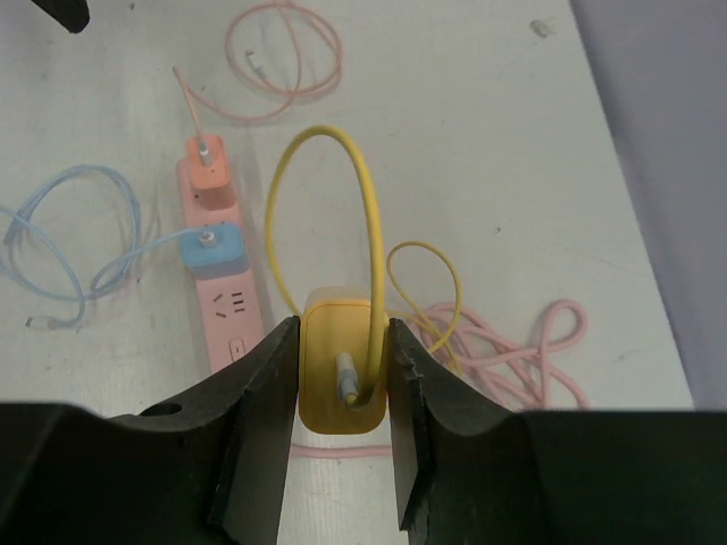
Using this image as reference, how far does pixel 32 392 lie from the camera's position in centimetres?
32.6

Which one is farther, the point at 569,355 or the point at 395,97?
the point at 395,97

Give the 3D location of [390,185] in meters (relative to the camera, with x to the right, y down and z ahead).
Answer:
(0.025, -0.090, 0.429)

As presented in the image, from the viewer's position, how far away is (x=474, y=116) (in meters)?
0.468

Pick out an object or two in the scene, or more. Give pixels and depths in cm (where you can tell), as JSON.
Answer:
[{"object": "blue adapter", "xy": [212, 248], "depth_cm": 30.8}, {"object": "free socket", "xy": [231, 305], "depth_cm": 34.3}, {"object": "yellow cable", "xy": [368, 216]}, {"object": "orange adapter", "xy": [205, 170], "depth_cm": 32.1}]

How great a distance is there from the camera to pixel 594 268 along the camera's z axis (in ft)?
1.485

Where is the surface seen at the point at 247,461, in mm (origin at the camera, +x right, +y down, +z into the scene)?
(-21, 33, 81)

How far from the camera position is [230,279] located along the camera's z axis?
347 millimetres

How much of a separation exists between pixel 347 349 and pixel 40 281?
326mm

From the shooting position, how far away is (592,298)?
444mm

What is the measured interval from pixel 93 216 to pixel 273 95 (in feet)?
0.636

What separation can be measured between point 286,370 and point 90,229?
0.321 meters

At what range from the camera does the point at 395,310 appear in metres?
0.399

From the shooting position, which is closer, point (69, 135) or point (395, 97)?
point (69, 135)

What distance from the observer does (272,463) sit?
0.103 metres

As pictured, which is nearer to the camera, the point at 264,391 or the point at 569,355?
the point at 264,391

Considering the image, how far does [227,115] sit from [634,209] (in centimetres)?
43.3

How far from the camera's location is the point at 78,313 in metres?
0.345
